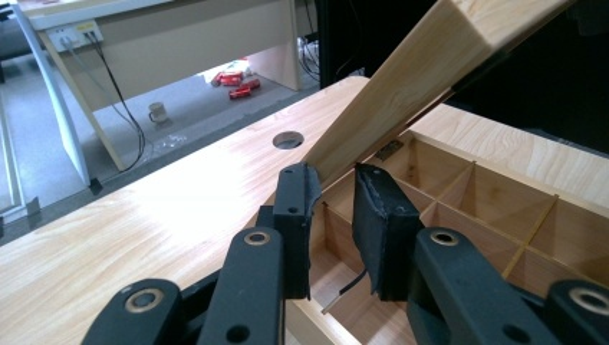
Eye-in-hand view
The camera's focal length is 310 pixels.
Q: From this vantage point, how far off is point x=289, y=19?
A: 178.6 cm
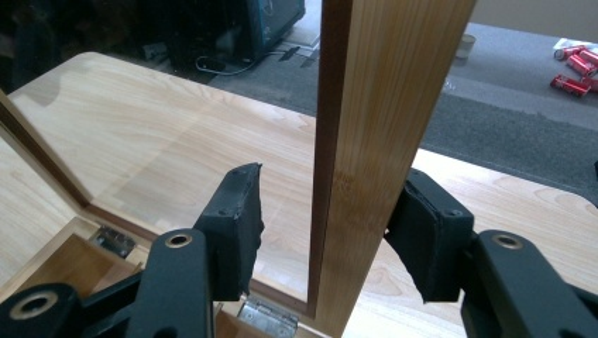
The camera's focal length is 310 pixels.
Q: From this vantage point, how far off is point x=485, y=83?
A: 154.1 cm
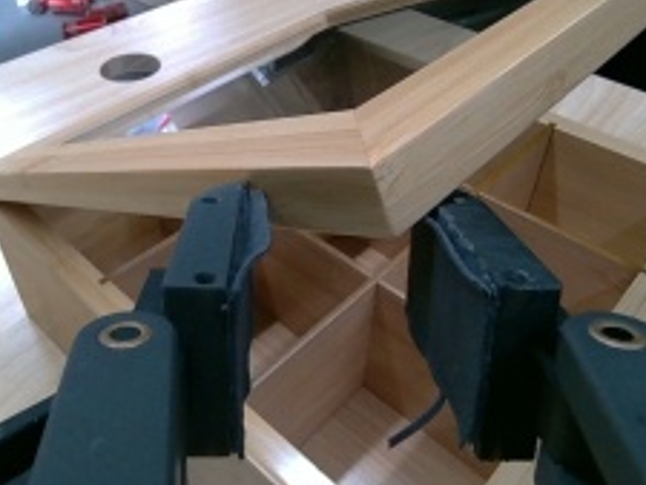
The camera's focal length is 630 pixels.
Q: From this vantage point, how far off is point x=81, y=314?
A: 22.8 cm
